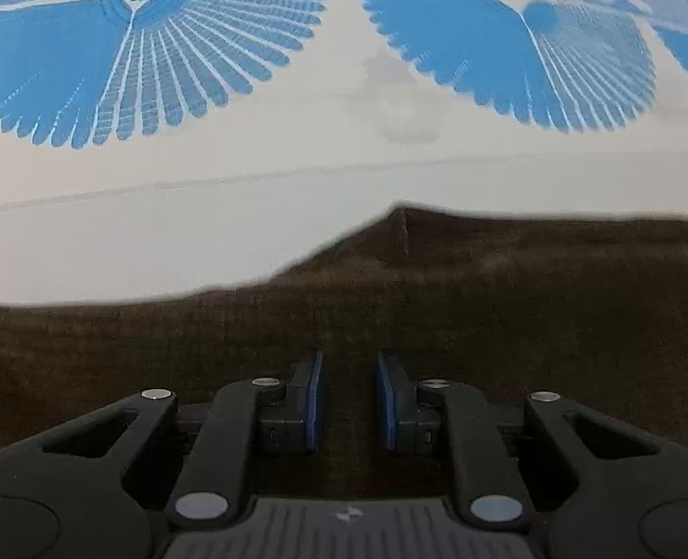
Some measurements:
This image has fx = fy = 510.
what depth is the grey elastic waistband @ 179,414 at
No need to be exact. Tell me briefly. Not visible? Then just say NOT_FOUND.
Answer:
NOT_FOUND
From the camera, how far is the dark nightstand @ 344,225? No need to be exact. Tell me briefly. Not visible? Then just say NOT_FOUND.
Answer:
NOT_FOUND
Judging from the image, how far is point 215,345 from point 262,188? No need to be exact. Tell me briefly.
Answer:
Close to 11 cm.
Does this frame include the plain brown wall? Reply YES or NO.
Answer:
NO
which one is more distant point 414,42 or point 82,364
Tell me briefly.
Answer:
Point 414,42 sits farther back.
